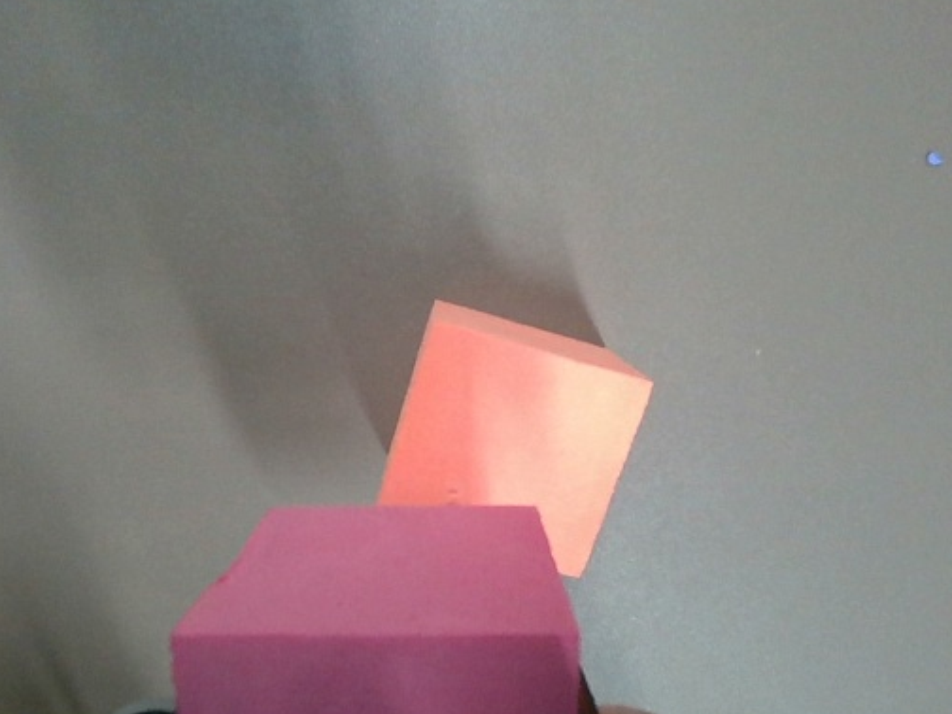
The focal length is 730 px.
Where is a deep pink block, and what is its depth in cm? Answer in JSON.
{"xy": [376, 671], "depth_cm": 10.8}
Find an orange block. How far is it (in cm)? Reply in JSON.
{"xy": [520, 416], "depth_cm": 19.6}
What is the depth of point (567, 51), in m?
0.23
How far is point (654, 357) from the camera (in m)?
0.25
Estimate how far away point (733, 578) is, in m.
0.27
